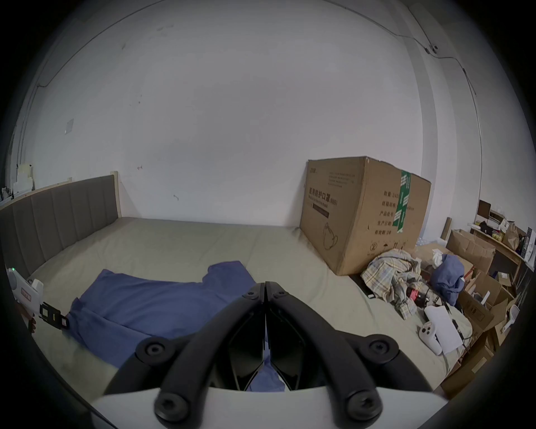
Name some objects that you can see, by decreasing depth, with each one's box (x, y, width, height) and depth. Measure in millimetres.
- large cardboard box: [300, 157, 130, 118], 540 mm
- plaid shirt: [361, 249, 68, 71], 462 mm

